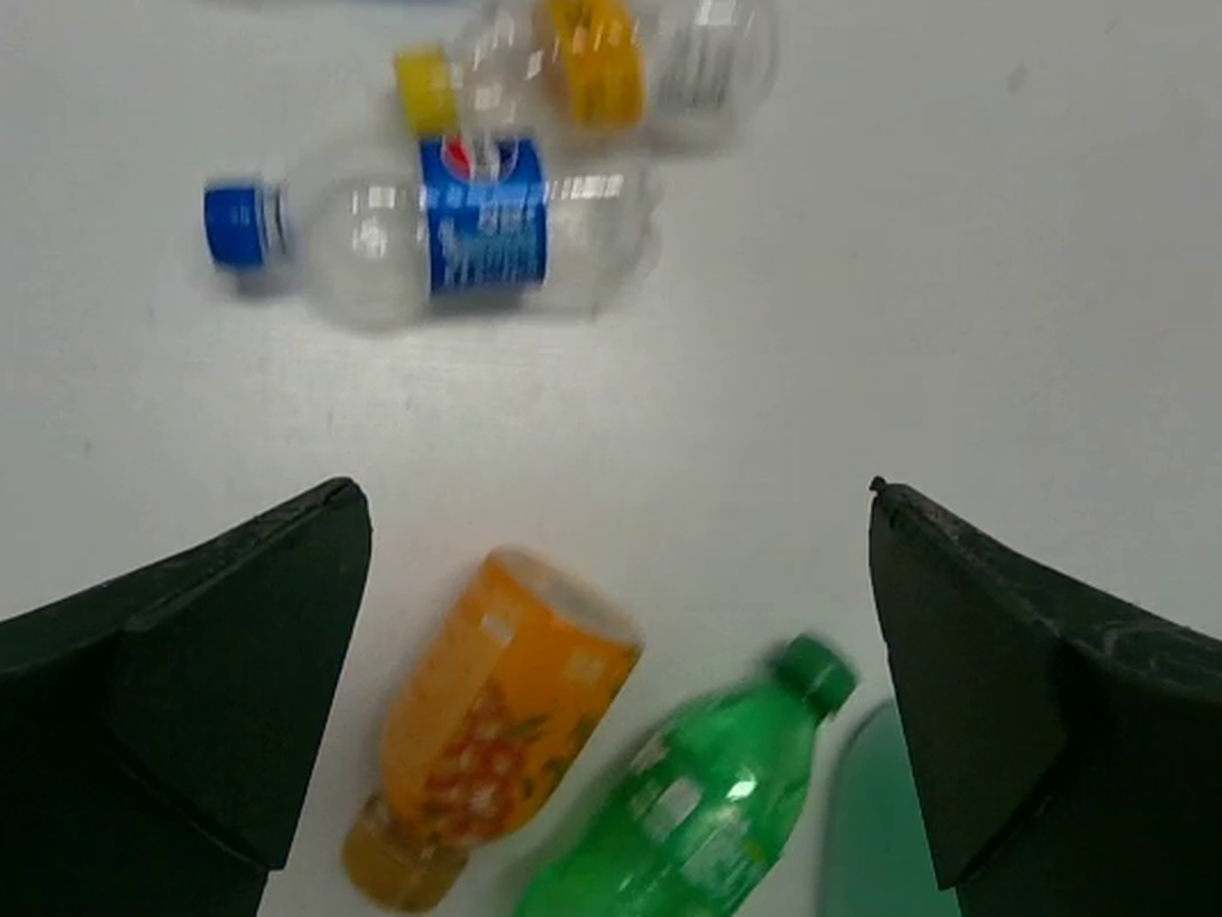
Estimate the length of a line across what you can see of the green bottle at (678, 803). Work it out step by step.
Real size ≈ 6.1 cm
Opposite edges: (632, 758), (760, 882)
Size in pixels = √((760 − 632)² + (882 − 758)²) = 178 px
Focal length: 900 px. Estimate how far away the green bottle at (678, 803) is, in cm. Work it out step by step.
Distance = focal length × real size / size in pixels = 900 × 6.1 / 178 = 30.8 cm
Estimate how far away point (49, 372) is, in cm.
31.4
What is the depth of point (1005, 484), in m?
0.415
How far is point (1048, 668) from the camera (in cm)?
8.1
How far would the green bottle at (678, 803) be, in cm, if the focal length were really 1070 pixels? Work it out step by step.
Distance = focal length × real size / size in pixels = 1070 × 6.1 / 178 = 36.7 cm
